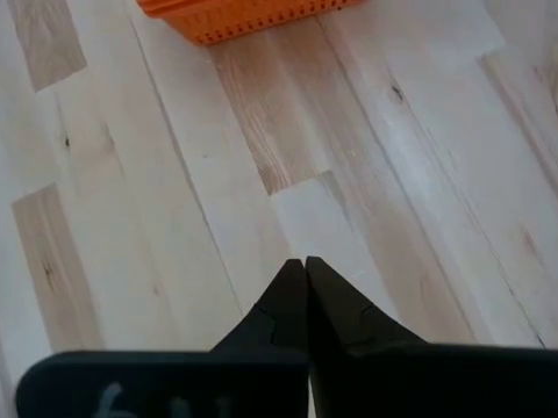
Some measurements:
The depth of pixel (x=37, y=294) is 24.9 cm.
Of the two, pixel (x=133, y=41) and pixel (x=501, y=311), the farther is pixel (x=133, y=41).
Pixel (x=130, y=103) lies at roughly 26.3 cm from the camera.
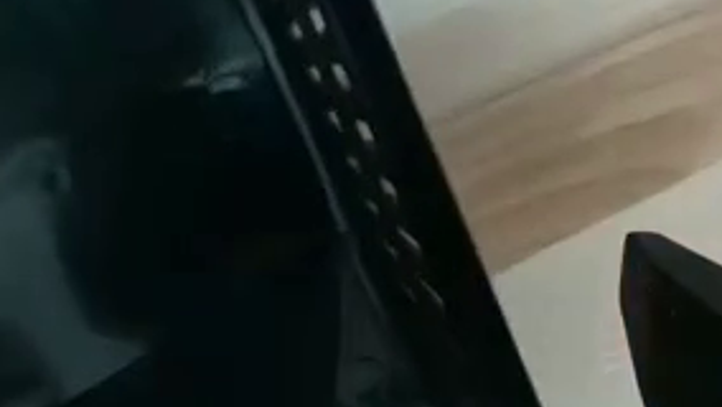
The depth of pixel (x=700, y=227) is 15.3 cm.
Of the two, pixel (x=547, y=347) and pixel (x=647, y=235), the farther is pixel (x=547, y=347).
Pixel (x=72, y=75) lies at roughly 14.2 cm from the camera.
